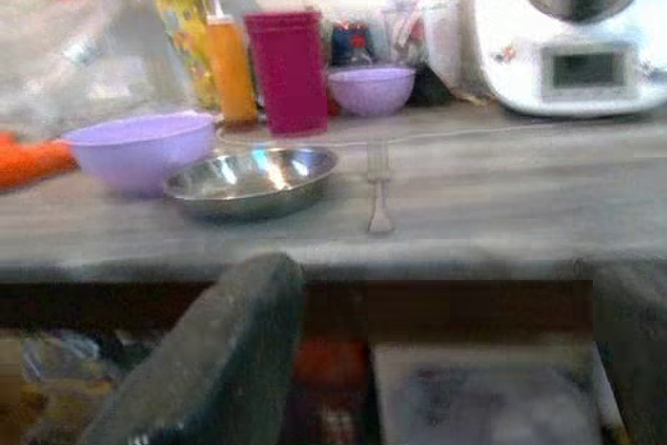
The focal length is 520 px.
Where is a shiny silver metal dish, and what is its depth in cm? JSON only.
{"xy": [251, 177], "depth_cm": 48.0}
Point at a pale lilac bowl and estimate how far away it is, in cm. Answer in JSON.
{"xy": [138, 147], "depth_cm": 45.2}
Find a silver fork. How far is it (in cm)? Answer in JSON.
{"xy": [380, 196], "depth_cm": 45.7}
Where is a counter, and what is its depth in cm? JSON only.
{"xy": [537, 215], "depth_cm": 39.7}
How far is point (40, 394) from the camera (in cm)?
89.3
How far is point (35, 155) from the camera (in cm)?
56.9
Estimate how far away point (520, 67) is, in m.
0.666
